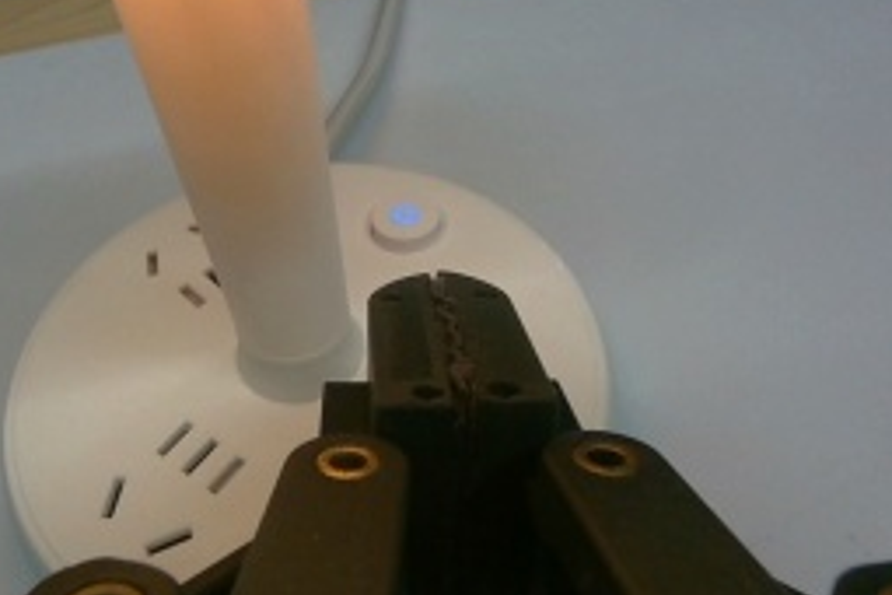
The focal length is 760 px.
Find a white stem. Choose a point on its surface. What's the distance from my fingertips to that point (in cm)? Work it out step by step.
Where the fingertips would meet: pixel (425, 365), depth ~ 11.4 cm
White stem: pixel (232, 120), depth ~ 9.5 cm
Ahead = object depth - fingertip depth = 9.5 - 11.4 = -1.9 cm
Right of the fingertips ~ -2.6 cm
Down from the fingertips ~ -3.2 cm
Straight-line distance = sqrt(ahead**2 + right**2 + down**2) = sqrt((-1.9)**2 + (-2.6)**2 + (-3.2)**2) = 4.5 cm
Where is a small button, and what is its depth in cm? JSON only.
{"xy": [407, 218], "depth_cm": 16.5}
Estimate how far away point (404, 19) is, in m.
0.28
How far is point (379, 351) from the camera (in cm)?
8.6
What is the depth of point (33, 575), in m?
0.15
